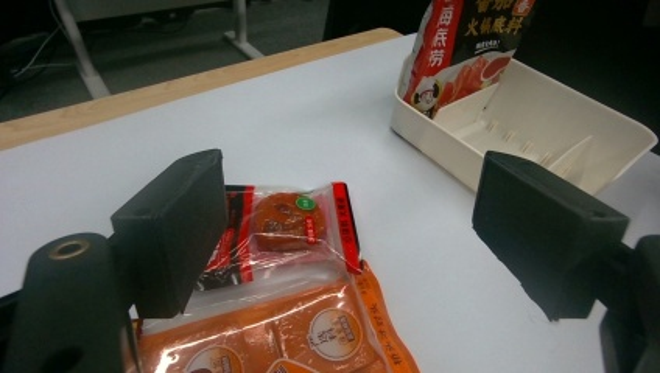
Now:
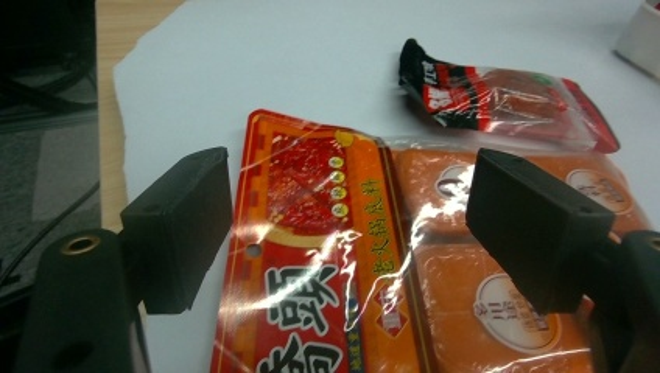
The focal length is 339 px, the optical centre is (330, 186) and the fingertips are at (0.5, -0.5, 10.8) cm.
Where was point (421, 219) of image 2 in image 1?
out of view
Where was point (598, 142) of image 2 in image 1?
[346, 265]
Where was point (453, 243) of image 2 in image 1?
out of view
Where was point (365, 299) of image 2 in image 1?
out of view
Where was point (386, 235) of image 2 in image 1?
out of view
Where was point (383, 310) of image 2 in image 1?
out of view
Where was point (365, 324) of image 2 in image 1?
out of view
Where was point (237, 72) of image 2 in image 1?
out of view
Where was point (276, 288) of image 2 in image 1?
out of view
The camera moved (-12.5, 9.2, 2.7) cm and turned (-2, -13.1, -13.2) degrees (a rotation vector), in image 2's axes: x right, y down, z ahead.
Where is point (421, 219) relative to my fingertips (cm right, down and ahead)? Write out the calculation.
Match in image 1: out of view, so can't triangulate
Depth by eye: about 17.6 cm
Right of the camera = (x - centre x) * depth / focal length = (421 - 330) * 17.6 / 339 = 4.7 cm
Down from the camera = (y - centre y) * depth / focal length = (219 - 186) * 17.6 / 339 = 1.7 cm
From the fingertips = (right, down, depth) - fingertips = (4.7, 1.7, 17.6) - (0.5, -0.5, 10.8) = (4.2, 2.2, 6.8) cm
Between the fingers? no
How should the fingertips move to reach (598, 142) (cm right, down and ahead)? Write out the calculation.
Match in image 1: (346, 265)
Lens distortion: small
Corrected for the turn = (346, 265) rotated by (2, 13.1, 13.2) degrees = (407, 266)
Parallax in x = 407 - 598 = -191 px
Pixels from centre = 407 - 330 = 77 px
Depth = (focal length * move right - pixels from centre * move ahead) / parallax = (339 * (-12.5) - 77 * 2.7) / (-191) = (-4237.5 - 207.9) / (-191) = -4445.4 / (-191) = 23.3 cm
Right of the camera: about 18.7 cm
Down from the camera: about -3.1 cm
From the fingertips = (right, down, depth) - fingertips = (18.7, -3.1, 23.3) - (0.5, -0.5, 10.8) = (18.2, -2.6, 12.5) cm
Between the fingers? no
